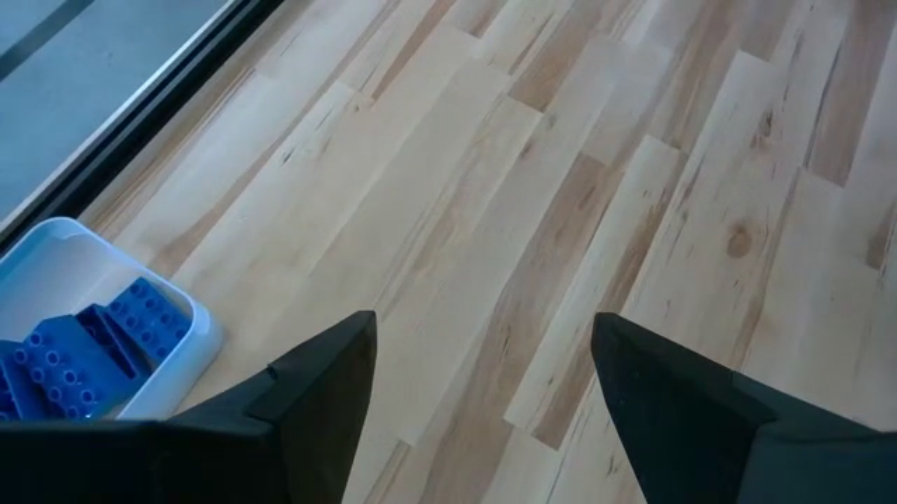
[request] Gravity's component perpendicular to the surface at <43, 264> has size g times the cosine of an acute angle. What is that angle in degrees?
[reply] Approximately 89 degrees.
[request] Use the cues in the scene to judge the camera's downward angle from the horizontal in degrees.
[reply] Approximately 70 degrees.
